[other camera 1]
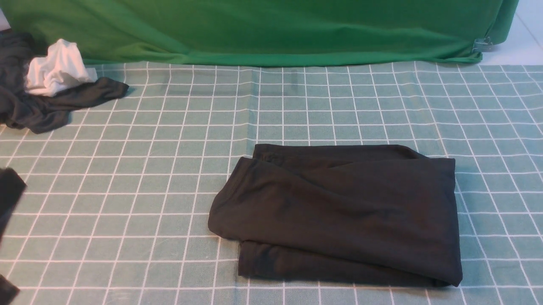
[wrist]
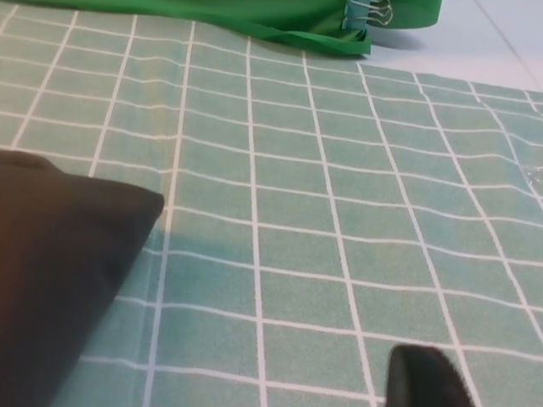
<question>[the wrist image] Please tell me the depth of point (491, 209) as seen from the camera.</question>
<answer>49.3 centimeters</answer>
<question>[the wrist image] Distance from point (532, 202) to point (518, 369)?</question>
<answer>16.9 centimeters</answer>
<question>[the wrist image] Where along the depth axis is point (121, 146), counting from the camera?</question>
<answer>47.5 centimeters</answer>
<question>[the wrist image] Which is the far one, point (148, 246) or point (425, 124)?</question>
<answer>point (425, 124)</answer>
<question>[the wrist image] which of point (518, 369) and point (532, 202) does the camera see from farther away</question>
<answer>point (532, 202)</answer>
